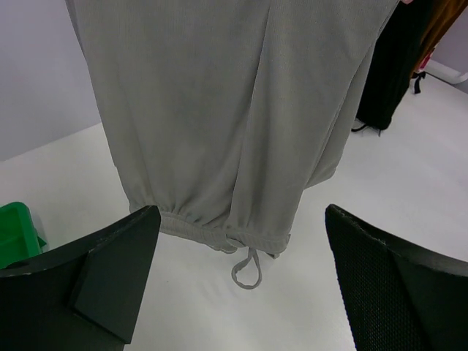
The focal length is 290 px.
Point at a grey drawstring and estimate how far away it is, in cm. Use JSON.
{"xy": [238, 268], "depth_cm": 42.9}
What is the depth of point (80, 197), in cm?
50.4
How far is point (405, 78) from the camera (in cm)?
52.9
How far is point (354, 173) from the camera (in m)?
0.55
